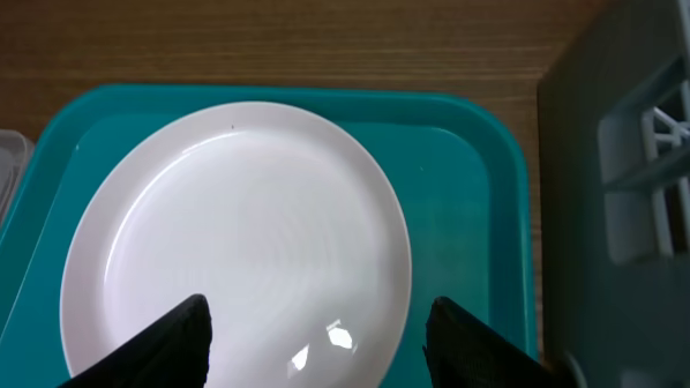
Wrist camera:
The gap from the gripper tips to the round plate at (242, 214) is around 13.2 cm.
